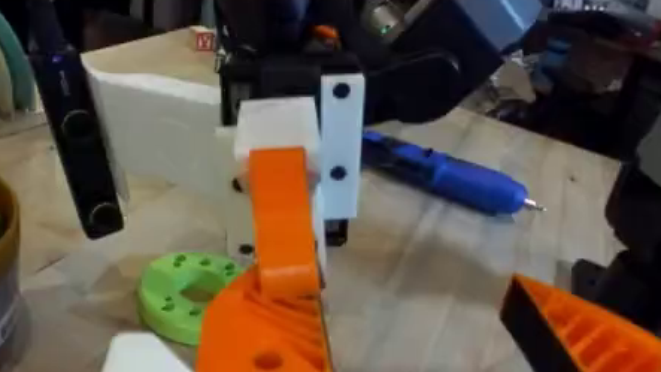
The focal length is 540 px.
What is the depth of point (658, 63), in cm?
139.1
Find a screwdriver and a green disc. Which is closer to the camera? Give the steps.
Screwdriver: at (455, 178), depth ≈ 61.1 cm
Green disc: at (182, 280), depth ≈ 40.8 cm
Compare the depths: 40.8 < 61.1
Closer: green disc
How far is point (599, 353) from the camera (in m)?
0.130
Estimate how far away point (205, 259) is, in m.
0.425
